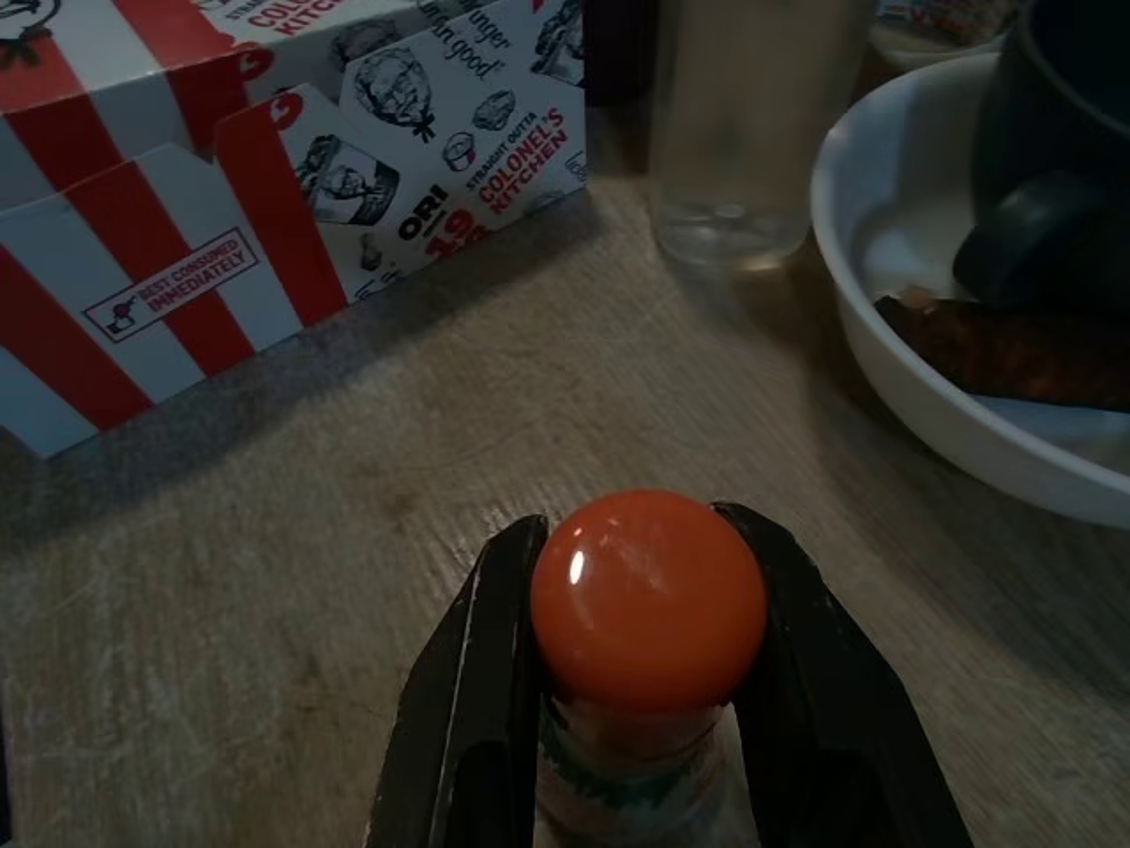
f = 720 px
If air were blown at the white bowl at <892, 207> from the photo's middle outward, which way would the white bowl at <892, 207> be pushed, left or right?
Answer: right
Cutting the print down the middle and keeping only the left piece, would you still have most of the red-and-white striped box at <230, 166>?
Answer: yes
Right or left: which direction should I push the red-and-white striped box at <230, 166> to widen its gap from the photo's centre line?
Answer: left
